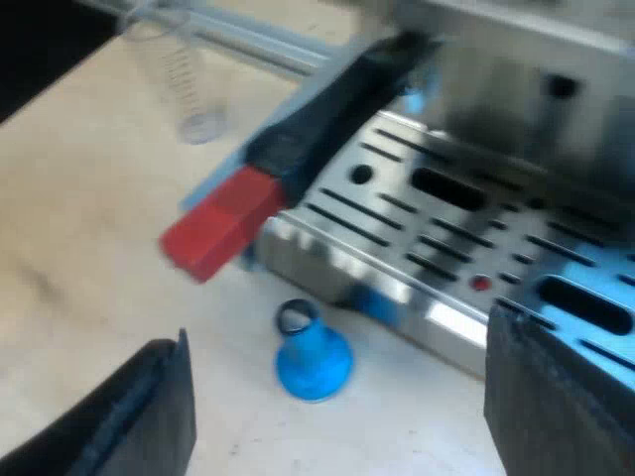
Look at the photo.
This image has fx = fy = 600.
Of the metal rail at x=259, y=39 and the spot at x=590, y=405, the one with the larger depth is the metal rail at x=259, y=39.
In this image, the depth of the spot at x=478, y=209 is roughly 38.7 cm.
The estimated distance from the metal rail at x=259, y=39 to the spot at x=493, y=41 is 44.6 cm.
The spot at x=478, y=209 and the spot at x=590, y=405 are 31.6 cm apart.
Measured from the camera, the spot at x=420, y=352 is 39.5 cm away.
